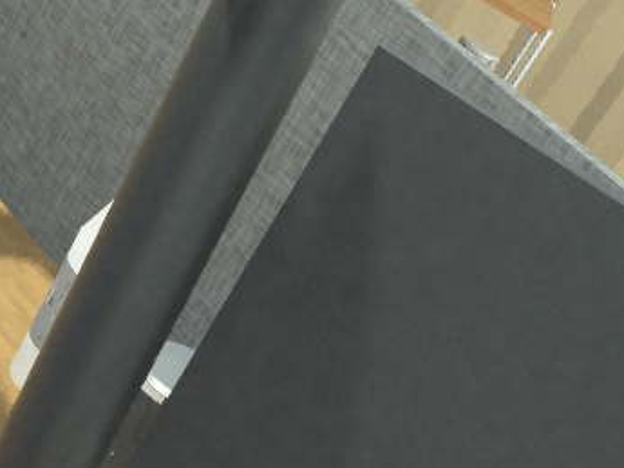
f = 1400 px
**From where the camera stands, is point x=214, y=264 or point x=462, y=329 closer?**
Point x=462, y=329

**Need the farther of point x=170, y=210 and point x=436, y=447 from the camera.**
Point x=436, y=447

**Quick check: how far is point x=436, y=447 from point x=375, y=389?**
Roughly 4.2 cm

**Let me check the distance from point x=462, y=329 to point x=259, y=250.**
Roughly 10.8 cm

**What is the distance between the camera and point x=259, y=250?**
Roughly 70.4 cm

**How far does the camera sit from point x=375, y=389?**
Roughly 70.4 cm

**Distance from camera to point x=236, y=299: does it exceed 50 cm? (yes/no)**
Yes

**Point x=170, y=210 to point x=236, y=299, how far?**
Roughly 13.2 cm

